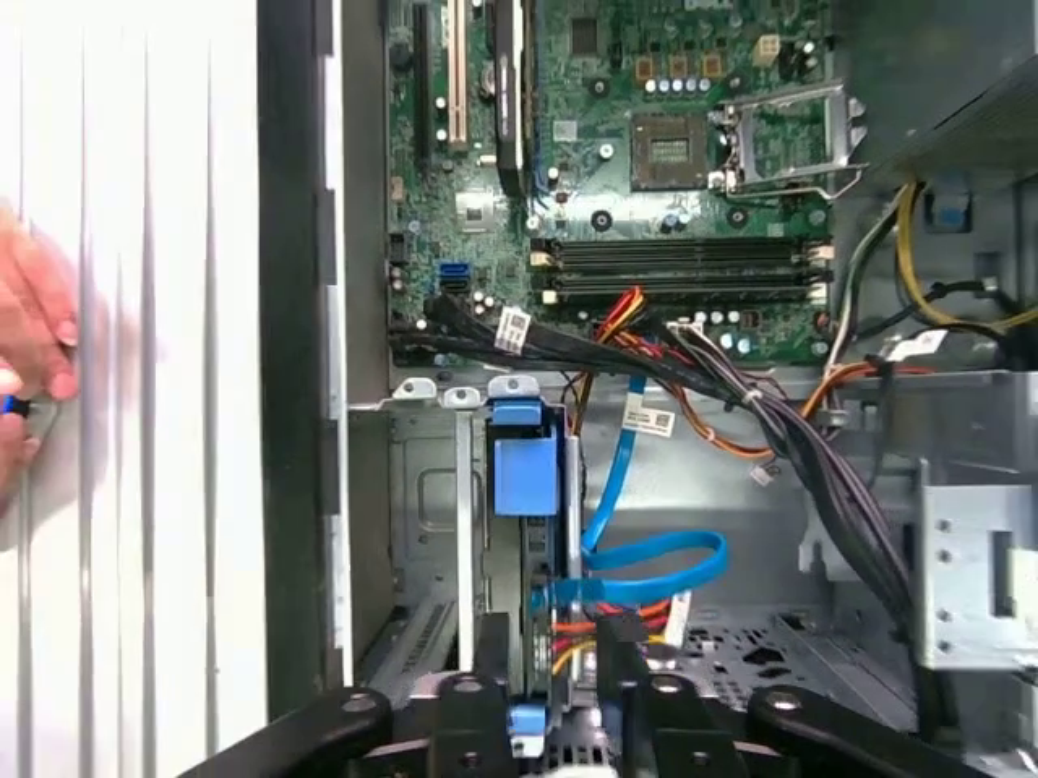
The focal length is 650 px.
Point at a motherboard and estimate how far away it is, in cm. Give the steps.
Location: (589, 149)
Endpoints: (390, 179), (818, 182)
Size in the image = sqrt((818 - 390)**2 + (182 - 179)**2) = 428 px
Physical size ~ 23.5 cm
Depth = focal length * physical size / size in the image = 650 * 23.5 / 428 = 35.7 cm
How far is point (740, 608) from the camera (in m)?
0.372
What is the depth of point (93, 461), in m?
0.395
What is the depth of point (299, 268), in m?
0.208
